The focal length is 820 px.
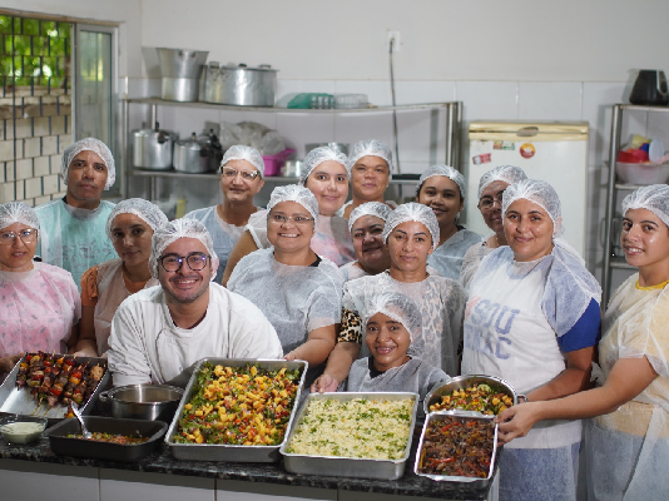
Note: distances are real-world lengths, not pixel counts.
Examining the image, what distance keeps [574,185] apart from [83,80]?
360 centimetres

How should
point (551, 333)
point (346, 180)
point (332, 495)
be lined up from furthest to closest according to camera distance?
point (346, 180) > point (551, 333) > point (332, 495)

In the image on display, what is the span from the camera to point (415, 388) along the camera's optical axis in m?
3.04

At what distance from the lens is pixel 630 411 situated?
112 inches

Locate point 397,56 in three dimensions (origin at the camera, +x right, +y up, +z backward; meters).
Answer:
(0.47, 1.44, -6.11)

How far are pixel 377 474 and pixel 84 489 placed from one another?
3.02ft

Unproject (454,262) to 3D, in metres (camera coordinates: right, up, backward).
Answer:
(0.59, -0.06, -4.02)

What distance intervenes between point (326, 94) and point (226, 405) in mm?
3742

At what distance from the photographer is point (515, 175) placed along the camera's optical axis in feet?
12.9

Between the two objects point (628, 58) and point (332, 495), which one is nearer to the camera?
point (332, 495)

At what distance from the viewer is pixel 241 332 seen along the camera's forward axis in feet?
9.56

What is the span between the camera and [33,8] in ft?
17.3

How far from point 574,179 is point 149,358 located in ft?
11.2

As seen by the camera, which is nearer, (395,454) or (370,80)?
(395,454)

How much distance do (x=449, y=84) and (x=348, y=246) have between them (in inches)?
92.8

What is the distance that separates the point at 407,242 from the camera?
332 cm

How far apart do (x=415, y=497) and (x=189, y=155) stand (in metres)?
4.17

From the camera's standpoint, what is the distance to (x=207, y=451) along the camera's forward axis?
7.93ft

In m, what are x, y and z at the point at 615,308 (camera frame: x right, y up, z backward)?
(1.01, -0.21, -2.95)

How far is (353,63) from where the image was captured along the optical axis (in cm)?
620

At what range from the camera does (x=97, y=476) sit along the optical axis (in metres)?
2.51

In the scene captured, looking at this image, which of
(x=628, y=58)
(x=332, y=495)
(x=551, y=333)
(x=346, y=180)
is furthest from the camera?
(x=628, y=58)

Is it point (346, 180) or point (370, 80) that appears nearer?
point (346, 180)
